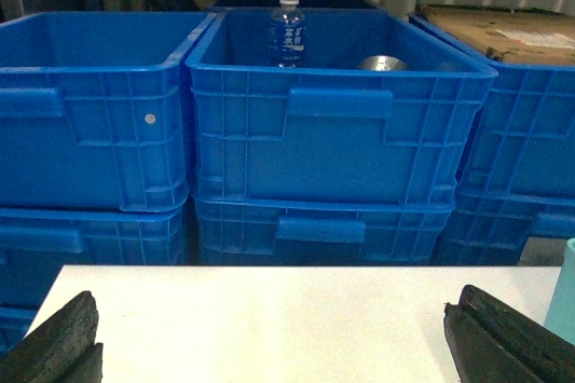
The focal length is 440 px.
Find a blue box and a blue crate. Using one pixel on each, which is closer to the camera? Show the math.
Blue box: at (257, 231), depth ≈ 53.7 cm
Blue crate: at (329, 131), depth ≈ 46.5 cm
Compare the depths: 46.5 < 53.7
Answer: blue crate
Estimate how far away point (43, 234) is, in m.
0.49
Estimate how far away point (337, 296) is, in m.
0.45
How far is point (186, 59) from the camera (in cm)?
46.1
